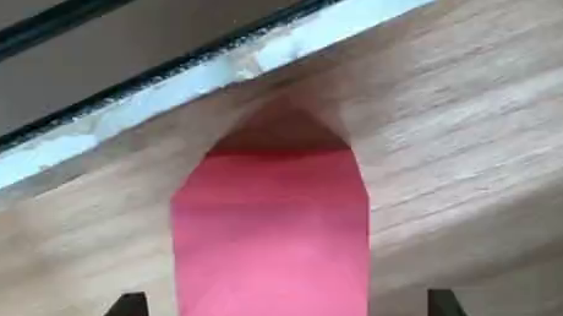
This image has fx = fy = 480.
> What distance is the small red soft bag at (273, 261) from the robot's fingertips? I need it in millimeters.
22 mm
